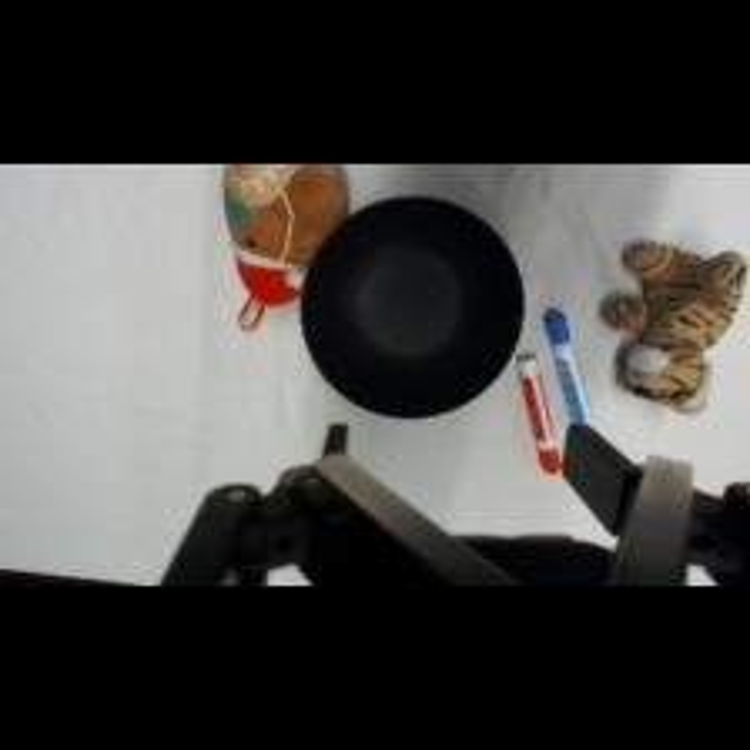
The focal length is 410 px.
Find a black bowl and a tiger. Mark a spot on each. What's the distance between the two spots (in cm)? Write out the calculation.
Black bowl: at (413, 306), depth ≈ 37.6 cm
Tiger: at (678, 323), depth ≈ 31.0 cm
Difference in the image plane ≈ 19.8 cm
Depth difference = 37.6 − 31.0 = 6.6 cm
Distance = √(difference in the image plane² + depth difference²) = √(19.8² + 6.6²) = 20.9 cm
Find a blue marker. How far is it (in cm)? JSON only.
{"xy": [567, 363], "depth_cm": 37.2}
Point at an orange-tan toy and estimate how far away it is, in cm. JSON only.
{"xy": [276, 215], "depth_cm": 29.7}
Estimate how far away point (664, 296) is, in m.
0.346
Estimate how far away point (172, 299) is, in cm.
38.7
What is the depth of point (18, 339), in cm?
40.3
